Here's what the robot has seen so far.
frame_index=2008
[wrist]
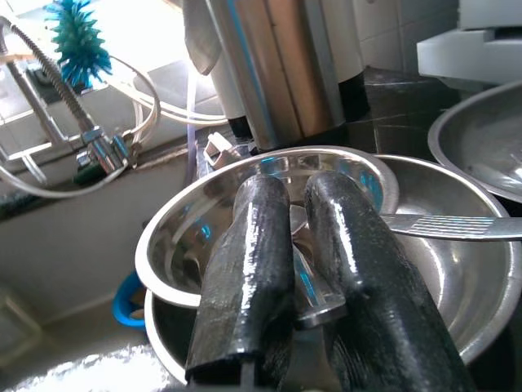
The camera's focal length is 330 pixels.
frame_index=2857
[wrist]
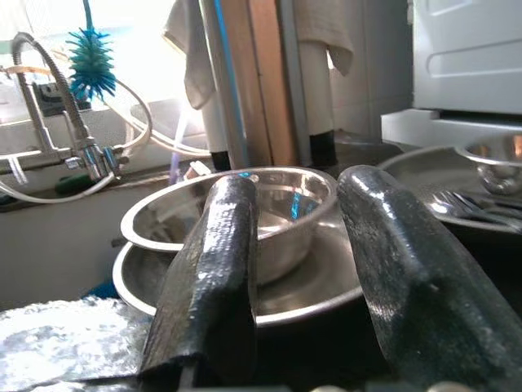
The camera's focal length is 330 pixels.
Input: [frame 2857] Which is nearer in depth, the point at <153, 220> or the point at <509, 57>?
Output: The point at <153, 220>.
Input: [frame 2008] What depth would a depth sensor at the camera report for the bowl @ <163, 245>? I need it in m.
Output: That's 0.185 m.
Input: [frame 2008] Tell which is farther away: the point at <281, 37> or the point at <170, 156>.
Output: The point at <170, 156> sits farther back.
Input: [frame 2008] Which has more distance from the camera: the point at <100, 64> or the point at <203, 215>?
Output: The point at <100, 64>, it's more distant.
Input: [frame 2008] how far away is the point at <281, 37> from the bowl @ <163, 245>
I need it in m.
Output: Roughly 0.227 m.
